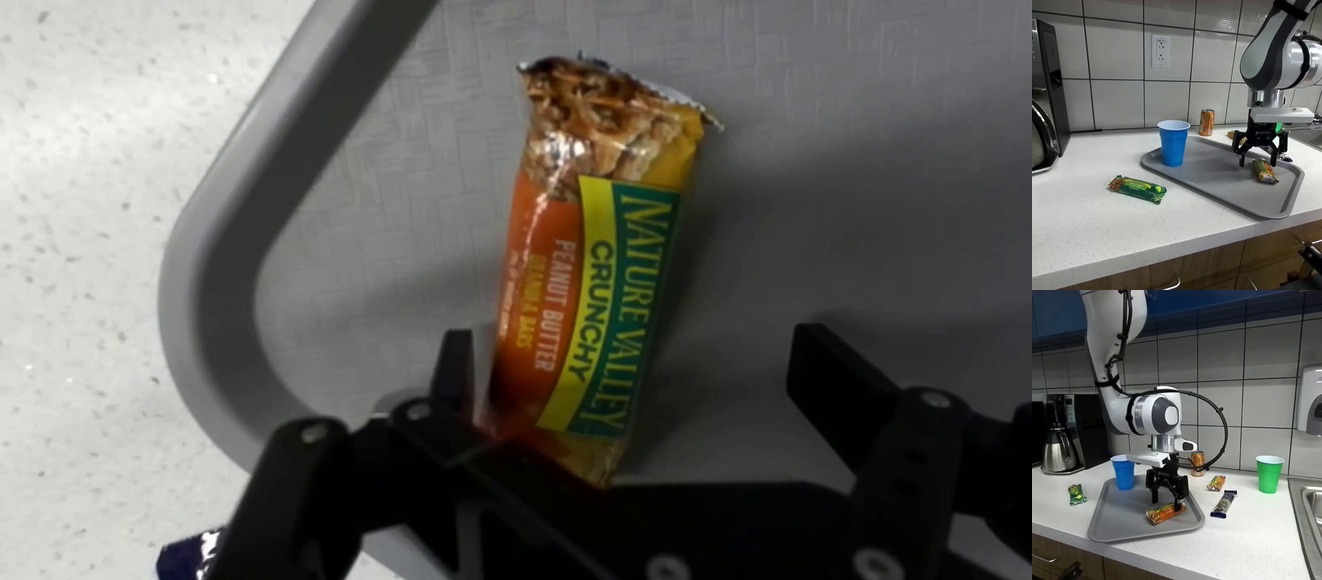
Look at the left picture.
### Tell me which of point (558, 145) and point (268, 339) sits nearer to the lens.
Point (558, 145)

### Looking at this photo, what's the depth of the bar at pixel (593, 273)?
14.6 centimeters

### Of point (68, 517) and point (569, 318), which one is farther from the camera?
Point (68, 517)

### What's the spatial distance between the bar at pixel (593, 273) and point (569, 318)?
1.3 centimeters

### What distance separates point (325, 273) from point (268, 339)?
2.8 centimeters

### Find the distance between point (206, 211) and point (68, 517).
13.1 centimeters

